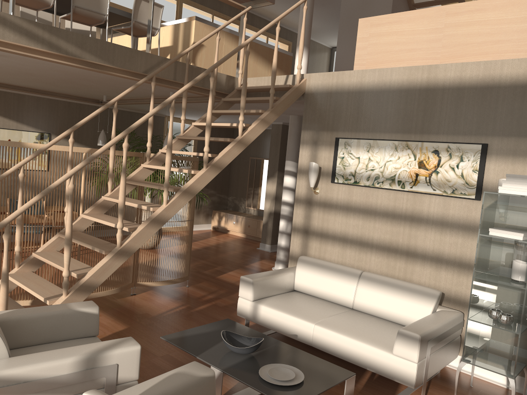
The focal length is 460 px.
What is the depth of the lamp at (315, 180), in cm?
500.7
